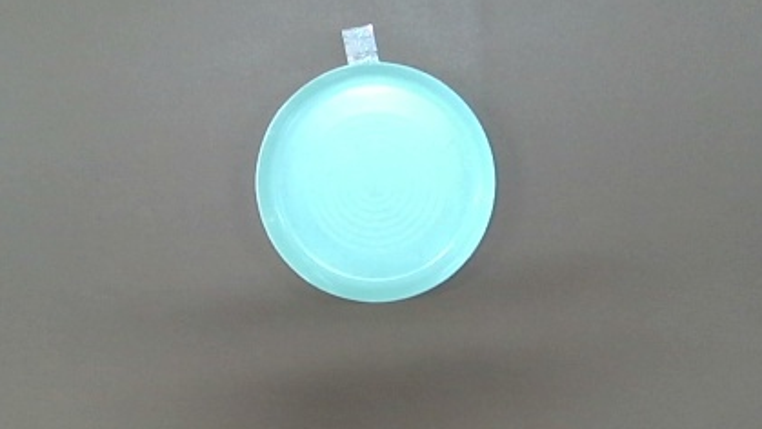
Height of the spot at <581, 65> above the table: 0.0cm
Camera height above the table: 55.5cm
